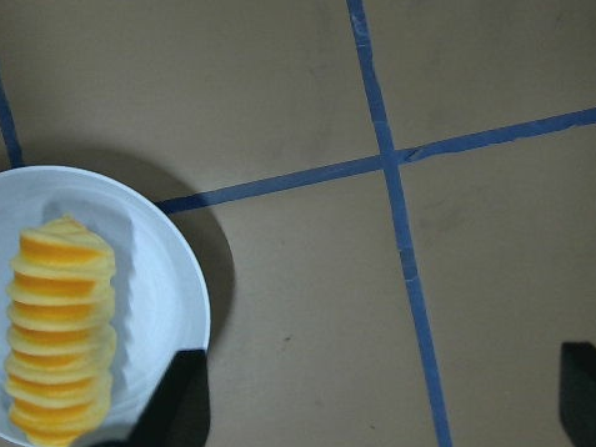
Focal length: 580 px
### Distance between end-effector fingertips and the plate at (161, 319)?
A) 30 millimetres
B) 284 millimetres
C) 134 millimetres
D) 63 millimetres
B)

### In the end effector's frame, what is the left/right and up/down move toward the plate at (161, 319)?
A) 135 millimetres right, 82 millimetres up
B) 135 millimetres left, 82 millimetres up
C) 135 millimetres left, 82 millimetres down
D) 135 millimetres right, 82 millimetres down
C)

